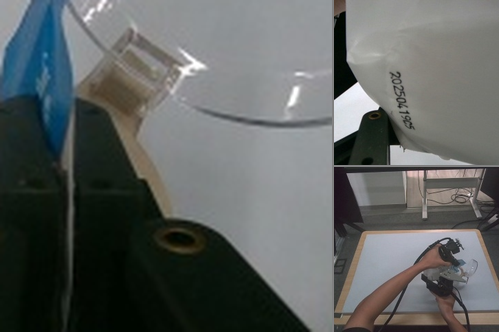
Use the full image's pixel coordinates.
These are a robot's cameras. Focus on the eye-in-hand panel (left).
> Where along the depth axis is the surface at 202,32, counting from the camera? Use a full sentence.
The photo places the surface at 202,32 at a depth of 287 mm.
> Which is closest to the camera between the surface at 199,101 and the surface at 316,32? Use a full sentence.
Of the surface at 199,101 and the surface at 316,32, the one in front from the camera's view is the surface at 199,101.
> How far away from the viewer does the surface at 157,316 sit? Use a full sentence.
From the lens, the surface at 157,316 is about 72 mm away.
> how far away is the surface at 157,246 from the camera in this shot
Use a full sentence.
The distance from the camera to the surface at 157,246 is 80 mm.
